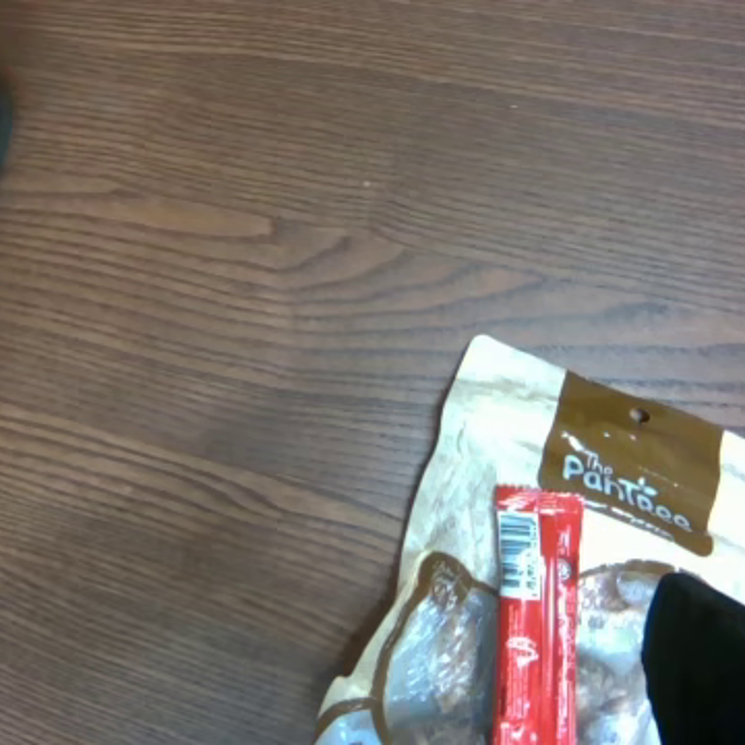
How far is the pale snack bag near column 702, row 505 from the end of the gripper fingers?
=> About 24.6 centimetres
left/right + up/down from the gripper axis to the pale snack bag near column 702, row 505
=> 17.1 centimetres to the right / 9.5 centimetres down
